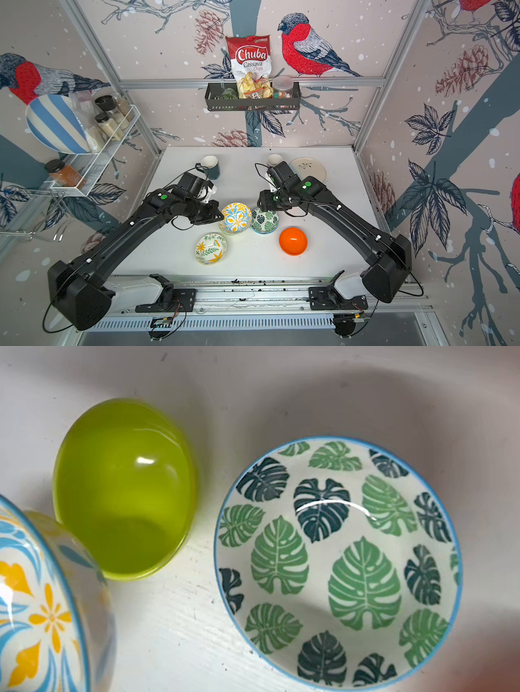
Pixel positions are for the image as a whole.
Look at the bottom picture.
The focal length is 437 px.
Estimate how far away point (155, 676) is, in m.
0.34
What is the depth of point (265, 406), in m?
0.30
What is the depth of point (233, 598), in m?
0.24
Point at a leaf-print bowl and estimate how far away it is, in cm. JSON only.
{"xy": [338, 560], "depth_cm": 25.7}
